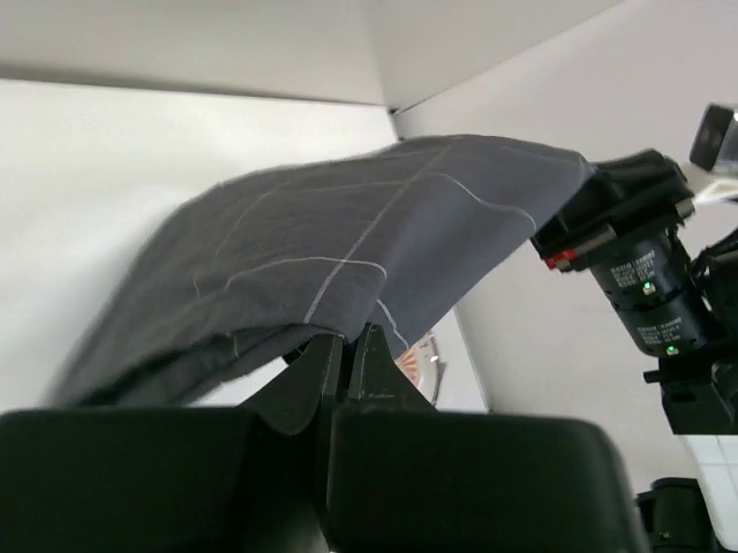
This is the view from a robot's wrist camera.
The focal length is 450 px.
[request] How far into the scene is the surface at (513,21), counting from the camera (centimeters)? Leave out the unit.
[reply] 64.2
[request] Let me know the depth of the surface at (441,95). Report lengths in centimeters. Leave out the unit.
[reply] 89.2
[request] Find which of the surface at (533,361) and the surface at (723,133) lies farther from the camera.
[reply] surface at (533,361)
